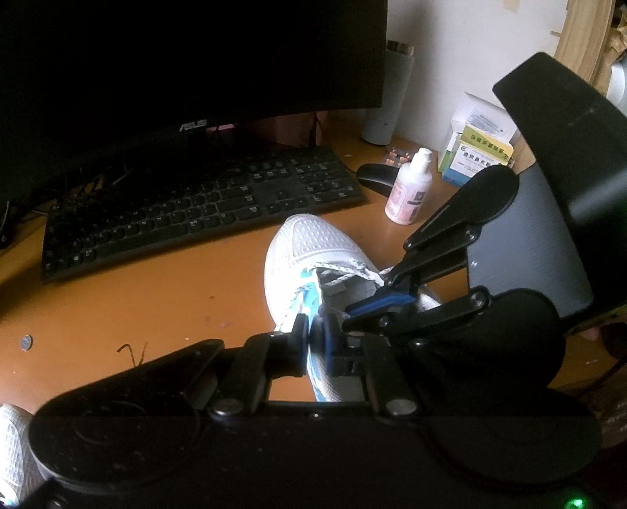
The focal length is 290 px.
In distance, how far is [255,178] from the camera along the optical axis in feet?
1.200

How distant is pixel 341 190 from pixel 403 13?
1.351ft

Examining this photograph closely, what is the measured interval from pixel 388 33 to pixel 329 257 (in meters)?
0.510

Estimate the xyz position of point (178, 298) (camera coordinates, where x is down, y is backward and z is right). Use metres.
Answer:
(0.044, -0.268, -0.135)

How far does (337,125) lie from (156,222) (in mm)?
436

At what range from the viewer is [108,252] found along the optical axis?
263 mm

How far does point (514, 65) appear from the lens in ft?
1.296

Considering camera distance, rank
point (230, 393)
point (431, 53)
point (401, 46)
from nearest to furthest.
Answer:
point (230, 393)
point (401, 46)
point (431, 53)

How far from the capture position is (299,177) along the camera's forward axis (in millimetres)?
387

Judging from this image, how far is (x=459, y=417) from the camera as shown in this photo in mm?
52

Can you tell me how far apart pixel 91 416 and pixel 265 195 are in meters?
0.329

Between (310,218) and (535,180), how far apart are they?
210 mm

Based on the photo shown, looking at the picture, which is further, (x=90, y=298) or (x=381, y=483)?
(x=90, y=298)

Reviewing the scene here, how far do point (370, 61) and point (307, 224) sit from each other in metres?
0.258

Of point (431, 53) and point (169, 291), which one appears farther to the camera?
point (431, 53)

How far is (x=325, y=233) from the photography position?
270 millimetres

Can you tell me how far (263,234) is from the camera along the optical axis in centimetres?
33.9

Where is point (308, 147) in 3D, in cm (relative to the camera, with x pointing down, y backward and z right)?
(-16.6, -43.5, -1.0)

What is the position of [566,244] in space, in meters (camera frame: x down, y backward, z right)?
(-0.004, -0.085, 0.101)

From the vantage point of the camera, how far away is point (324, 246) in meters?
0.254

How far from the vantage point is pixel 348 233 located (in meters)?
0.361

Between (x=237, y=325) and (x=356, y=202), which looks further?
(x=356, y=202)

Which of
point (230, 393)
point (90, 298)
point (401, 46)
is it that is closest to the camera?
point (230, 393)
